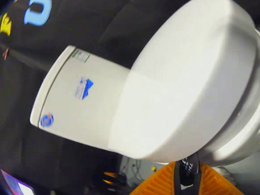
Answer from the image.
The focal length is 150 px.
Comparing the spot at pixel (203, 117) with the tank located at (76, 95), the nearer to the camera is the spot at pixel (203, 117).
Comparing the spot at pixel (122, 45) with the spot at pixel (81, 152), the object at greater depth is the spot at pixel (81, 152).
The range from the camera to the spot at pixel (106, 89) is 519 mm.
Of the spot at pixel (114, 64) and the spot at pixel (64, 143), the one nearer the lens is the spot at pixel (114, 64).
